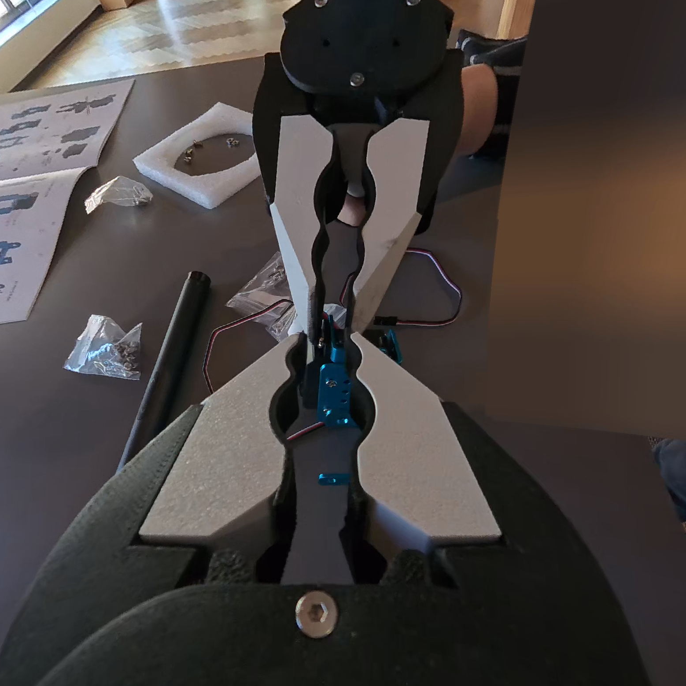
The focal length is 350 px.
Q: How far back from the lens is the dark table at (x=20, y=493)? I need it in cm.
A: About 18.5 centimetres
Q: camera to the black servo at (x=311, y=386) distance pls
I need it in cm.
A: About 16.2 centimetres
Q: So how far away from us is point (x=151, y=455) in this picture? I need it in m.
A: About 0.076 metres
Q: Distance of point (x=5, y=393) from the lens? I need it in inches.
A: About 8.8 inches
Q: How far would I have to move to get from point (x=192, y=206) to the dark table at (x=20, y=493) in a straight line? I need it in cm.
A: About 25.1 centimetres
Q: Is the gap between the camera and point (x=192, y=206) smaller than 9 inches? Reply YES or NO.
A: NO
